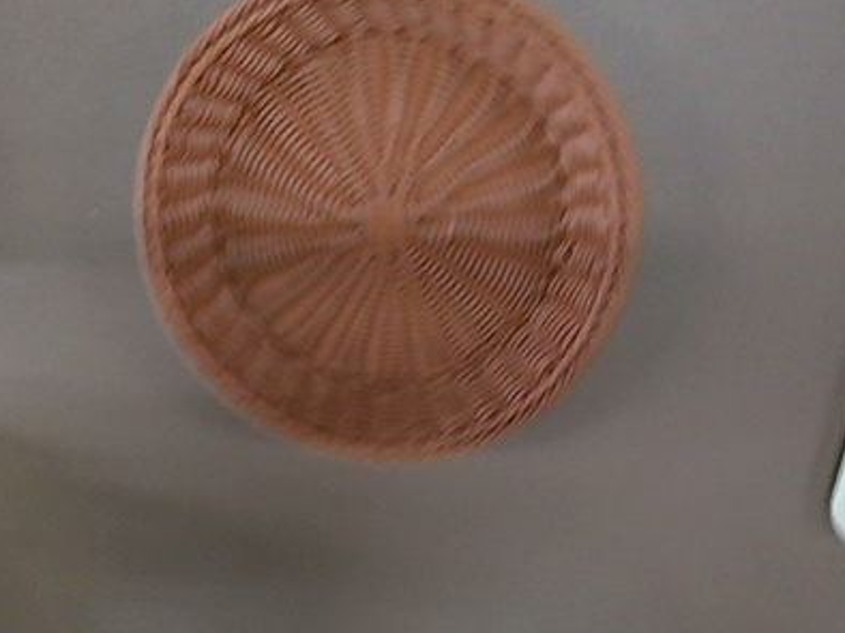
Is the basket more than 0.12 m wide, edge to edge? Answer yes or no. yes
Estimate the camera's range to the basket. About 0.520 m.
